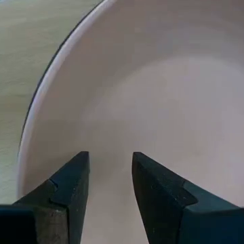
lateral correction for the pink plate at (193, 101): right
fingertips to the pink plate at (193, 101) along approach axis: 3.8 cm
